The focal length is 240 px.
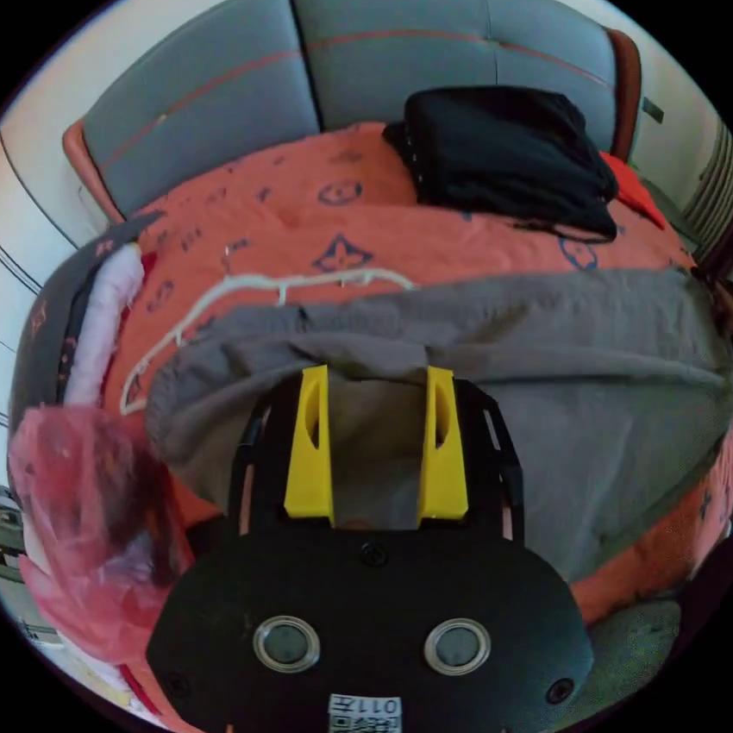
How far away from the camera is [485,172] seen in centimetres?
25.9

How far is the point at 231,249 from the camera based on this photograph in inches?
13.84

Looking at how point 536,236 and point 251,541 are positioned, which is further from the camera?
point 536,236

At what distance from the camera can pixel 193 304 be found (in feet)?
1.03

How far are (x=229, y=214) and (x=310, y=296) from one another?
0.37 m

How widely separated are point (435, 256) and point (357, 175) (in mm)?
278

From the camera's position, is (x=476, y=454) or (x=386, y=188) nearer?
(x=476, y=454)

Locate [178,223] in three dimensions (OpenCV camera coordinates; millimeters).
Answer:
(-509, -389, 475)

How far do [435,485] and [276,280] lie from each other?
0.30 meters

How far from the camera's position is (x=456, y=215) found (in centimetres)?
31.0

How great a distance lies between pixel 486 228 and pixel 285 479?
38.6 cm

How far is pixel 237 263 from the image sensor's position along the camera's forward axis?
1.077 feet

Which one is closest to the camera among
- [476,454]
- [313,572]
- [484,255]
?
[313,572]

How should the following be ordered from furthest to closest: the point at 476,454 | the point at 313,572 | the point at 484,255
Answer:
1. the point at 484,255
2. the point at 476,454
3. the point at 313,572

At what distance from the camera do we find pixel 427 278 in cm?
26.7

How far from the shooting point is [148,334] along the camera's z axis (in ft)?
1.04

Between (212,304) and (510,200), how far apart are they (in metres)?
0.47

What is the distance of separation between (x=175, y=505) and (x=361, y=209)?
0.47 metres

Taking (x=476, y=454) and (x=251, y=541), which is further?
(x=476, y=454)

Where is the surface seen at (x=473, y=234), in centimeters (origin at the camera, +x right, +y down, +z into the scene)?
(15.1, -18.4, 29.4)

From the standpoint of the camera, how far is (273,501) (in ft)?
0.20

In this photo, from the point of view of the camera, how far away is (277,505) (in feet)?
0.20

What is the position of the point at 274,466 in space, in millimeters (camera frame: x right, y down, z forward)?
(-30, 32, 72)
